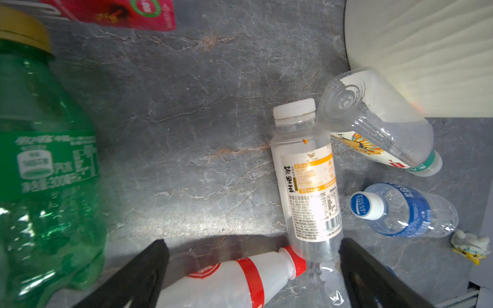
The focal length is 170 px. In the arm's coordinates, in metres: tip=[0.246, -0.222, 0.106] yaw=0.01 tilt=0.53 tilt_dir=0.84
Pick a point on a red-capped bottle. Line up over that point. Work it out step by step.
Red-capped bottle: pixel (227, 280)
Spot straight below the gripper: (214, 196)
Error right in the image ≈ 0.003 m
Error up in the image ≈ -0.062 m
Image right, in the arm's axes = (cos(yaw), sin(yaw)) = (cos(0.01), sin(0.01)) = (1.000, 0.010)
Image up, in the arm's axes = (-sin(yaw), cos(yaw)) = (-0.010, 1.000)
Move = error right × image right + error up × image up = 0.003 × (1.000, 0.010) + (-0.062) × (-0.010, 1.000) = (0.004, -0.062) m
Goal = tip + move = (0.246, -0.222) + (0.004, -0.062) = (0.250, -0.284) m
Distance to move = √(0.004² + (-0.062)²) = 0.062 m
Lined up before moving (within 0.02 m)? 0.062 ≥ 0.02, so no
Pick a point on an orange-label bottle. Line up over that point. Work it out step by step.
Orange-label bottle: pixel (306, 181)
Spot straight below the gripper: (214, 196)
Error right in the image ≈ 0.071 m
Error up in the image ≈ 0.021 m
Image right, in the arm's axes = (cos(yaw), sin(yaw)) = (cos(0.01), sin(0.01)) = (1.000, 0.010)
Image up, in the arm's axes = (-sin(yaw), cos(yaw)) = (-0.010, 1.000)
Move = error right × image right + error up × image up = 0.071 × (1.000, 0.010) + 0.021 × (-0.010, 1.000) = (0.071, 0.022) m
Goal = tip + move = (0.246, -0.222) + (0.071, 0.022) = (0.317, -0.200) m
Distance to move = √(0.071² + 0.022²) = 0.074 m
Lined up before moving (within 0.02 m)? 0.074 ≥ 0.02, so no
